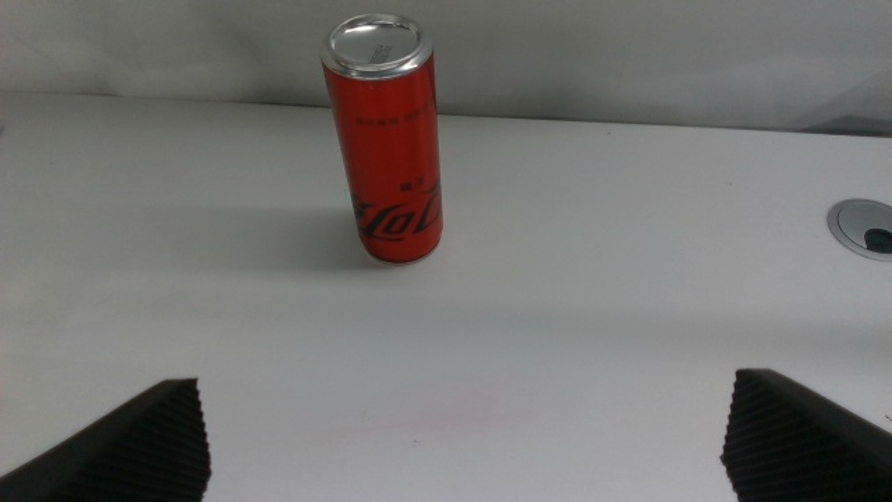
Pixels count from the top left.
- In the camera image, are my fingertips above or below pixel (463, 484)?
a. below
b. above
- b
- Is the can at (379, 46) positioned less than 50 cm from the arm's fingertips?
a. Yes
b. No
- a
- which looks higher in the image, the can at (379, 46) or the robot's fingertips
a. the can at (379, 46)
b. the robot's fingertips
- a
